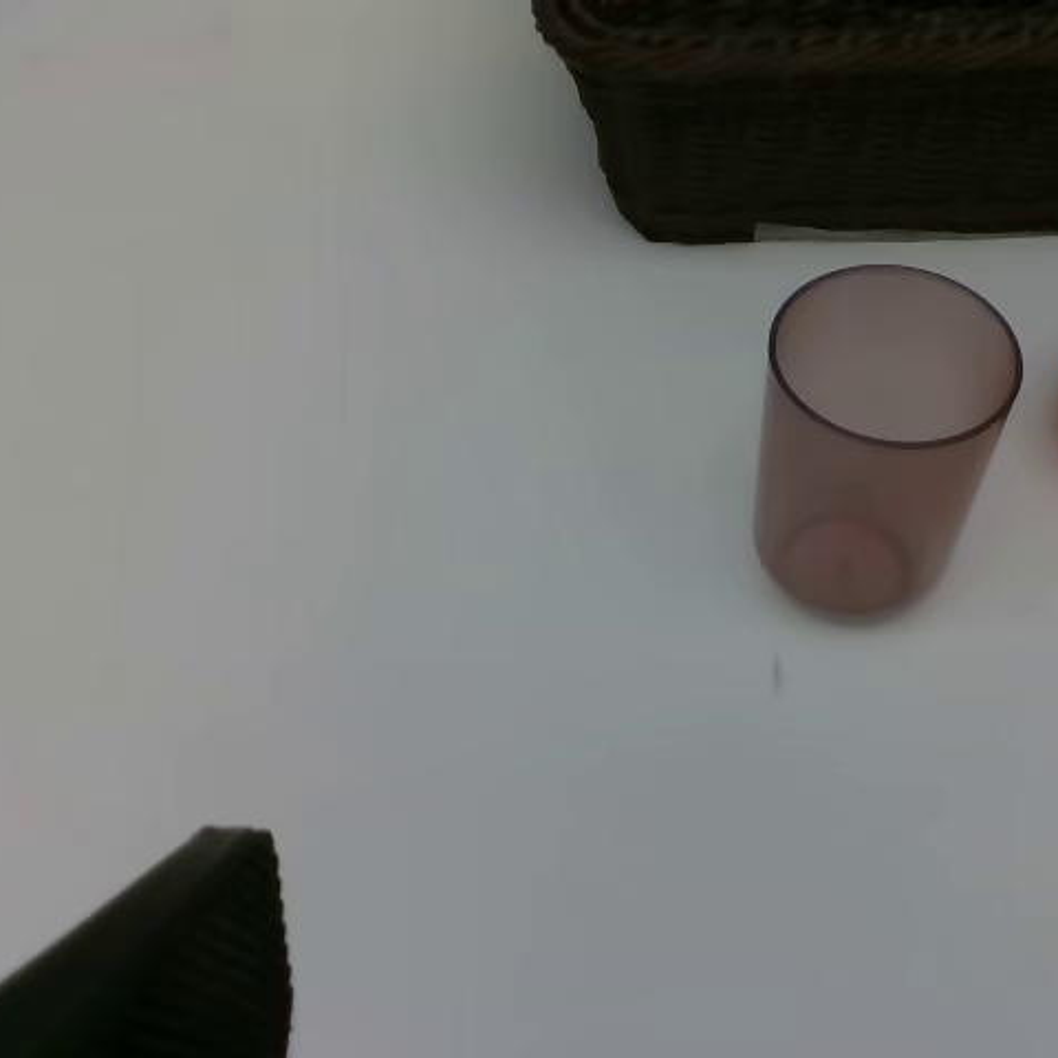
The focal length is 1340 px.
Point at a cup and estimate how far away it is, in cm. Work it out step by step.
Pixel: (898, 369)
Edge pixels: (872, 615), (904, 266)
Size in pixels = sqrt((904 - 872)^2 + (615 - 266)^2) = 350 px
Actual size ≈ 10.9 cm
Distance = focal length * actual size / size in pixels = 1340 * 10.9 / 350 = 41.7 cm
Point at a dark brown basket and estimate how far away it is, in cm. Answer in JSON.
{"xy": [838, 115], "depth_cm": 47.3}
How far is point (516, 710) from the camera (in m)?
0.414
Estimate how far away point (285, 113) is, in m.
0.574
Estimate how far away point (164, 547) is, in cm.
44.8
